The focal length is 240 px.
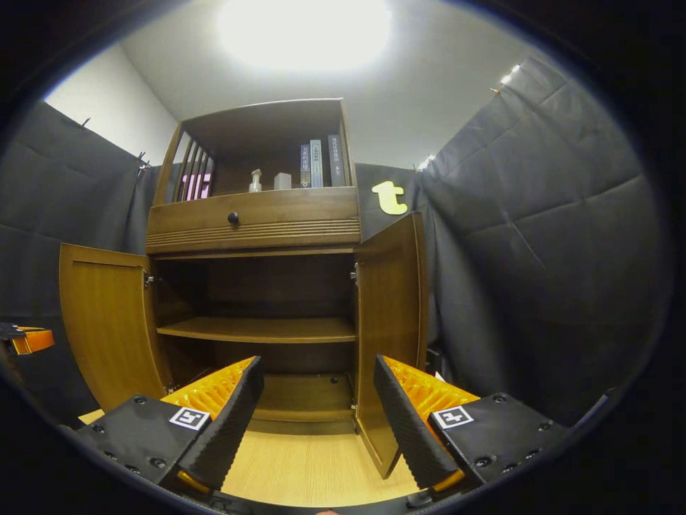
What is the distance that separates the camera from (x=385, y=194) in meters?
1.36

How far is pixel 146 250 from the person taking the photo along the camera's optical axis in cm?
43.2

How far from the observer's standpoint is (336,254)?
1.680 ft

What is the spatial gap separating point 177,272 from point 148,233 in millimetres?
184

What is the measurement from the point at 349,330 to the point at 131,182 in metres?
1.58

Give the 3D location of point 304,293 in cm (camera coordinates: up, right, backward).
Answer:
(-14.5, -13.6, -79.1)

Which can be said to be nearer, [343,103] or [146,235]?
[146,235]

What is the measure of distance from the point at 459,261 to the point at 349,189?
751 millimetres

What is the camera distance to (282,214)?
0.49m

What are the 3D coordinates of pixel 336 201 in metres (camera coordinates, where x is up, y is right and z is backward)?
(0.144, -0.012, -0.507)

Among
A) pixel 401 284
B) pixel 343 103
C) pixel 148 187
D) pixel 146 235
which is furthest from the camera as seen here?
pixel 148 187

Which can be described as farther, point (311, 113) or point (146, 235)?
point (311, 113)

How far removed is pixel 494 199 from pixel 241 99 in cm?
181.1

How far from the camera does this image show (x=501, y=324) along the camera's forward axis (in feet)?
2.34

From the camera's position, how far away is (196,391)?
7.9 cm

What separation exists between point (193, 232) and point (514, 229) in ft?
3.16

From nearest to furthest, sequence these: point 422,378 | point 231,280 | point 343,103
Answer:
point 422,378 < point 343,103 < point 231,280

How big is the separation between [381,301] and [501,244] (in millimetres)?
661

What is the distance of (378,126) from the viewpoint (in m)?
1.47

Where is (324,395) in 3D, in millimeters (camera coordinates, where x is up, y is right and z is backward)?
(-484, -45, -596)

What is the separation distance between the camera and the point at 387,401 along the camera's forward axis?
0.343ft

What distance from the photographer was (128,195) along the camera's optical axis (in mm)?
891

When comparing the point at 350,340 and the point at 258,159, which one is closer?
the point at 350,340
